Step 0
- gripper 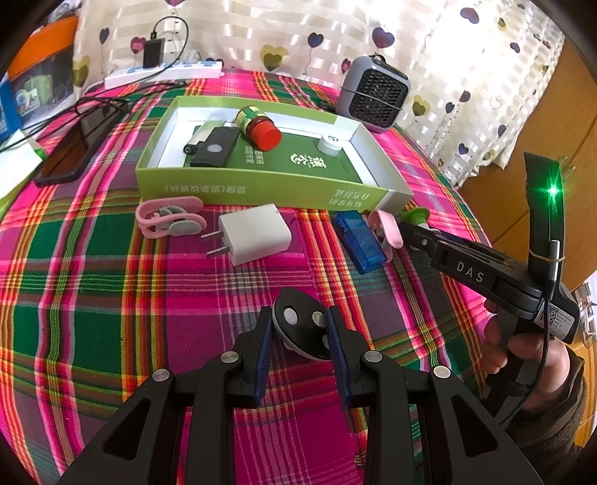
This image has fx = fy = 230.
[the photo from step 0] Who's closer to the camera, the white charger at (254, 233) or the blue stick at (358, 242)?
white charger
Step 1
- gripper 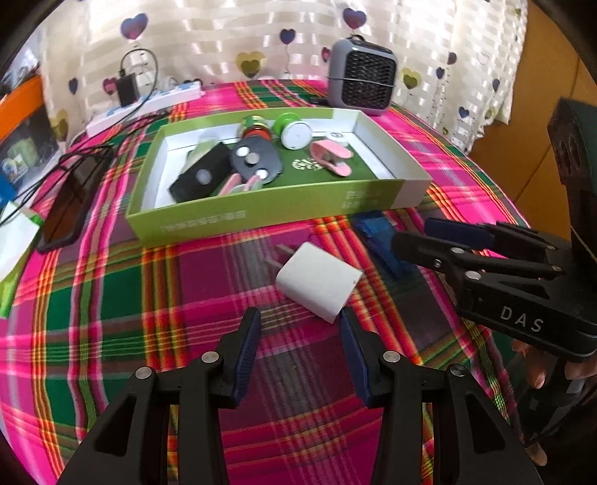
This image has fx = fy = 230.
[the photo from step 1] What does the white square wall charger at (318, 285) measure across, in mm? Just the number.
40
